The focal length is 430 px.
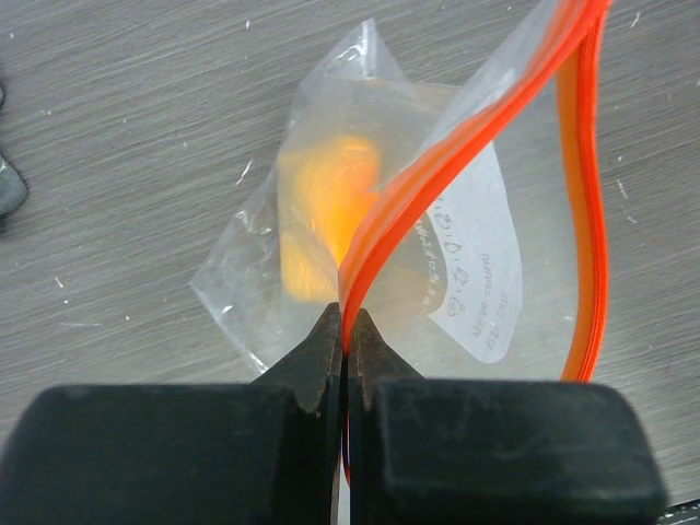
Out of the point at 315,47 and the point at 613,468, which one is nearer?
the point at 613,468

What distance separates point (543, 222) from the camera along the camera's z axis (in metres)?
0.351

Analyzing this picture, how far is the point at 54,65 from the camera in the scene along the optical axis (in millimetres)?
359

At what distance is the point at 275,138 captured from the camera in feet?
1.167

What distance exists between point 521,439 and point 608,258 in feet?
1.233

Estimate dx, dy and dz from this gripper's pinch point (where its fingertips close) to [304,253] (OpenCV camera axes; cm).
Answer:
(-3.3, -2.6, 18.6)

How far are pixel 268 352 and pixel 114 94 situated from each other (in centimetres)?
25.4

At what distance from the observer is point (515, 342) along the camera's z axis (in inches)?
13.94

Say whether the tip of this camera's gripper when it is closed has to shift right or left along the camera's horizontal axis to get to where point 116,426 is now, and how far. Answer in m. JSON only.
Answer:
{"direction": "left", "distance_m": 0.016}

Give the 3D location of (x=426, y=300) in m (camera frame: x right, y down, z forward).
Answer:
(0.062, 0.029, 0.348)

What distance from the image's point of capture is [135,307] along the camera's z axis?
0.364 meters

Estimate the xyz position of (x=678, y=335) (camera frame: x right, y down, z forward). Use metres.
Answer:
(0.271, 0.059, 0.349)

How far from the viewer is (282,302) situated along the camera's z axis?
13.88 inches

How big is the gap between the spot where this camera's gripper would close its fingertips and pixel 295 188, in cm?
20.7

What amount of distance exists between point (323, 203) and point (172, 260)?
0.464ft

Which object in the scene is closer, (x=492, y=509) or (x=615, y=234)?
(x=492, y=509)

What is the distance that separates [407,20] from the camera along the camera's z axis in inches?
13.76

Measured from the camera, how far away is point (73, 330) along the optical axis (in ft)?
1.201

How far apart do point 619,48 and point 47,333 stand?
21.11 inches

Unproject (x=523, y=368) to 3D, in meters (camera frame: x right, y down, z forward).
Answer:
(0.144, 0.086, 0.354)

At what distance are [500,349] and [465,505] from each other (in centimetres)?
34.5

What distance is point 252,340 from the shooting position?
0.360m

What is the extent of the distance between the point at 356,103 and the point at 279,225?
11.4cm

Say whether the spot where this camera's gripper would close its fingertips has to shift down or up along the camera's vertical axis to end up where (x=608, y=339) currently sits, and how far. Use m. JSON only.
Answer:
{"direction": "down", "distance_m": 0.045}

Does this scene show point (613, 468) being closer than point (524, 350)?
Yes
